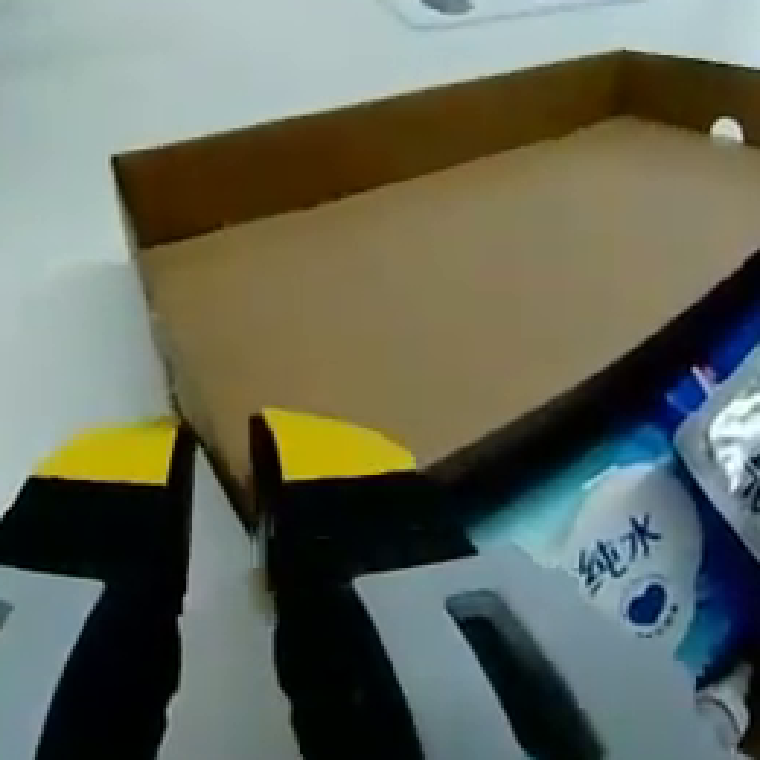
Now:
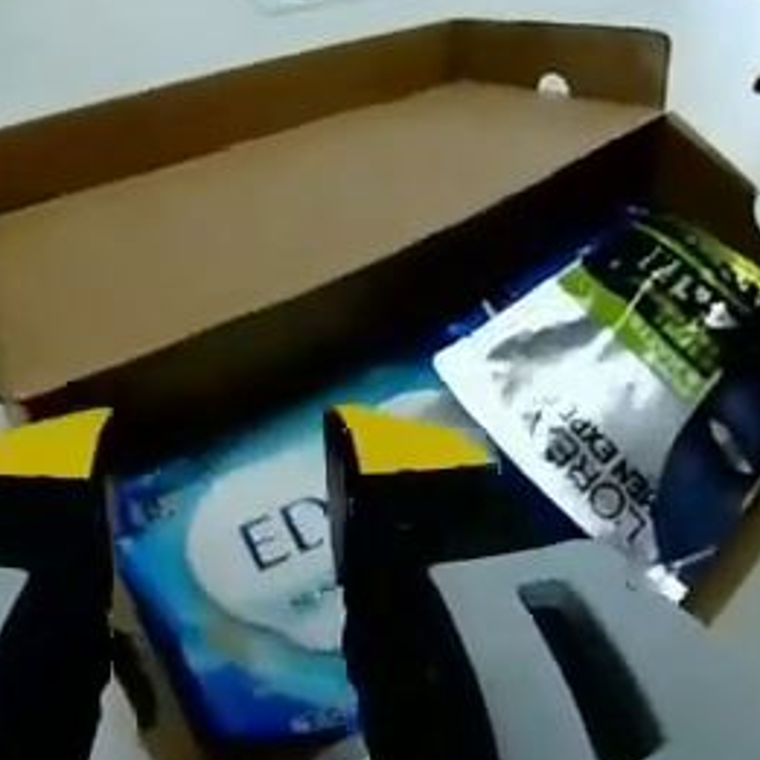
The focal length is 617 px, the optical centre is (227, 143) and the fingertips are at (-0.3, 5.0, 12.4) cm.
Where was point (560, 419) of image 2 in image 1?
out of view
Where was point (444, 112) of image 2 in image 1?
[610, 150]
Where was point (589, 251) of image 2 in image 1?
out of view
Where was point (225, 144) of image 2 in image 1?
[402, 176]
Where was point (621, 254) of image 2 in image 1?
out of view
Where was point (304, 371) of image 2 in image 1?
[543, 446]
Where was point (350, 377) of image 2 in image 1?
[585, 451]
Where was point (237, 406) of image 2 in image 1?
[474, 482]
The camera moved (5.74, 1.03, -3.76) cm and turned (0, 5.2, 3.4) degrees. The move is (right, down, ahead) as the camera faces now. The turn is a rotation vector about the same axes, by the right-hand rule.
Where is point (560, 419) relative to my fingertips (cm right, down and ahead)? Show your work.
In image 1: out of view, so can't triangulate
Depth ≈ 15.7 cm
Right of the camera ≈ 10.3 cm
Down from the camera ≈ 8.6 cm
Offset = (right, down, depth) − fingertips = (10.3, 8.6, 15.7) − (-0.3, 5.0, 12.4) = (10.6, 3.6, 3.3) cm
Between the fingers? no
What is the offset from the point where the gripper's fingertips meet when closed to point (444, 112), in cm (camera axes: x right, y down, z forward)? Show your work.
In image 1: (610, 150)
Lens distortion: too large to triangulate
Depth ≈ 30.8 cm
Right of the camera ≈ 11.3 cm
Down from the camera ≈ -1.6 cm
Offset = (right, down, depth) − fingertips = (11.3, -1.6, 30.8) − (-0.3, 5.0, 12.4) = (11.6, -6.6, 18.4) cm
Between the fingers? no
